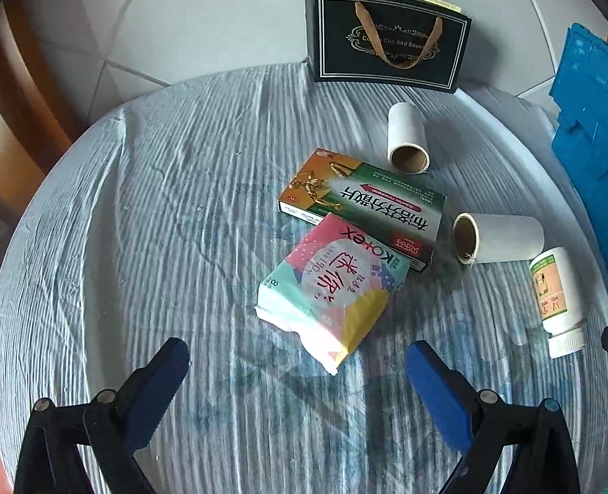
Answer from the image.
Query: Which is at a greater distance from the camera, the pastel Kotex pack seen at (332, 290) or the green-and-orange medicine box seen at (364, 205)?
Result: The green-and-orange medicine box is farther.
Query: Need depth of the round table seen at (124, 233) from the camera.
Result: About 9.8 inches.
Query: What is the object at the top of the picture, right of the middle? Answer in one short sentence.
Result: It is a black bag with a gold-brown handle.
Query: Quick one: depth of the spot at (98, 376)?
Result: Depth: 6.4 inches.
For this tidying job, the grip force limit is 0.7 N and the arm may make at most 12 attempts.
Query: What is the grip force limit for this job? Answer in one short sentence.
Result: The grip force limit is 0.7 N.
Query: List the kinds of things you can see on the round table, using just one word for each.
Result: Box, pack, tubes, bottle, cover
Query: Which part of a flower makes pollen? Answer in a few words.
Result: The anther
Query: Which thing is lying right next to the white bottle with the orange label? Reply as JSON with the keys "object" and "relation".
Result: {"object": "white cardboard tube", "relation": "next to"}
